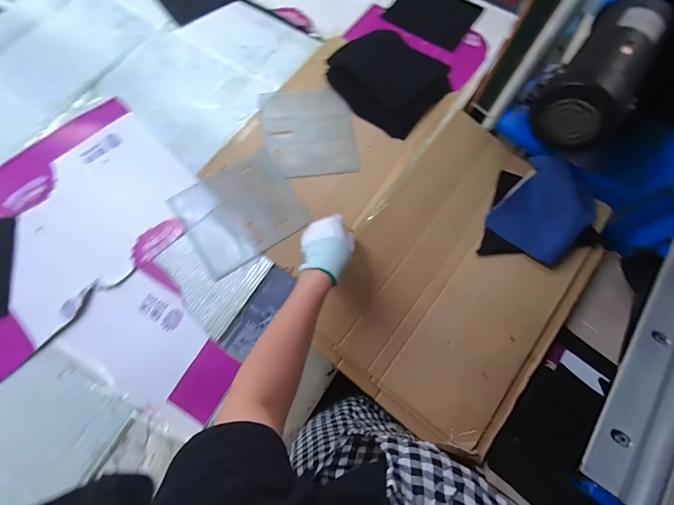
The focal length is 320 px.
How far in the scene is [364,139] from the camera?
69.8cm

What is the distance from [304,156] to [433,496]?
59.1cm

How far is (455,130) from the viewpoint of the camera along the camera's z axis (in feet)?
2.27

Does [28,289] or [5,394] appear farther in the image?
[28,289]

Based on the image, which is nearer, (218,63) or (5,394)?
(5,394)

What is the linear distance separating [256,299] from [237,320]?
4.9 cm

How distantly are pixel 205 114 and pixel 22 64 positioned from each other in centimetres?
48.9

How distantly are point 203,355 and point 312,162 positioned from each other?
418 millimetres

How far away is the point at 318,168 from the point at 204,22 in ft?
1.62

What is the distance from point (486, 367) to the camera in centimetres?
54.0

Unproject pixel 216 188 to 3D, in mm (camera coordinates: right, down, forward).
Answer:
(-240, -126, 637)

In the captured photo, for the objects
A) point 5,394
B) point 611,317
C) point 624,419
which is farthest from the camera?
point 611,317

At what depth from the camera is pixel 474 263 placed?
1.995ft

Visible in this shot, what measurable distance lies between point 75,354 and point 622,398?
789mm

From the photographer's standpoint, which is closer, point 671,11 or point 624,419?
point 624,419

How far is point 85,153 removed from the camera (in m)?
0.66

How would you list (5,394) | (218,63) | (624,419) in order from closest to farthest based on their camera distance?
(624,419) < (5,394) < (218,63)

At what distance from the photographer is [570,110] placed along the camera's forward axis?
32.72 inches

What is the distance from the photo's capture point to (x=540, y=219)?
2.006 ft

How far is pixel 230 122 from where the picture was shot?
2.310 ft

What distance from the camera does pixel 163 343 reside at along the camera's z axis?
1.831 ft

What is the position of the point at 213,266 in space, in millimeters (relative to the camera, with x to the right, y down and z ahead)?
(-228, 26, 594)

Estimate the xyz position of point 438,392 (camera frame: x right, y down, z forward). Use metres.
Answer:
(0.170, 0.234, 0.538)
